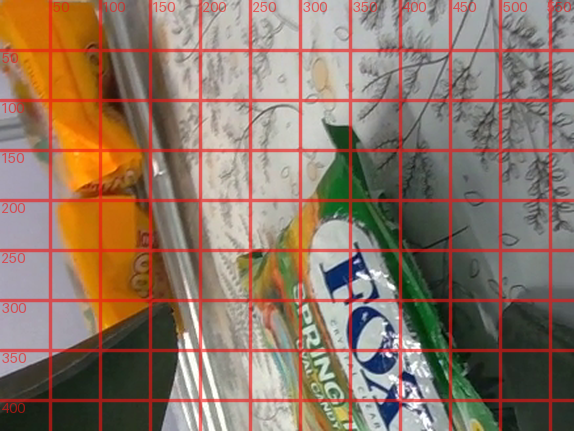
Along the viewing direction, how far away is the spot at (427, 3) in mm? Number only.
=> 148
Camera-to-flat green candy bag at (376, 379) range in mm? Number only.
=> 173
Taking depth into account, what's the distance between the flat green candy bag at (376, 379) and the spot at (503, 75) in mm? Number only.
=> 97
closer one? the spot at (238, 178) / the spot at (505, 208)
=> spot at (505, 208)
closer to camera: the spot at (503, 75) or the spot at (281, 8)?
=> spot at (503, 75)
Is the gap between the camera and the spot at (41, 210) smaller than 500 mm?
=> no
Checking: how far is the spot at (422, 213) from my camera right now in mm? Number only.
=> 172
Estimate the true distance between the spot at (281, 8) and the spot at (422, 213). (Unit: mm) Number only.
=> 107
